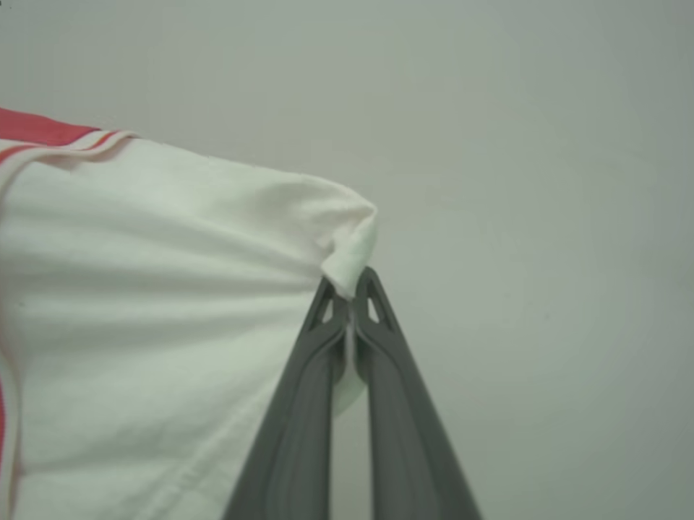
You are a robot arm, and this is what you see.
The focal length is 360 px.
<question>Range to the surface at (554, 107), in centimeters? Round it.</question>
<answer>30</answer>
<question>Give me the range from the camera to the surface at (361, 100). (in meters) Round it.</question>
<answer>0.30</answer>
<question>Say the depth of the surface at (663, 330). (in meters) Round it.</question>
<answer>0.35</answer>
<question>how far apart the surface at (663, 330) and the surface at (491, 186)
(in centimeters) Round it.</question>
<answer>24</answer>
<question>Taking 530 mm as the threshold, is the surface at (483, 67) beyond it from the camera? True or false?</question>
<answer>false</answer>
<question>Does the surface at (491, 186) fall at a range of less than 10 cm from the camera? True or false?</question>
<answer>false</answer>
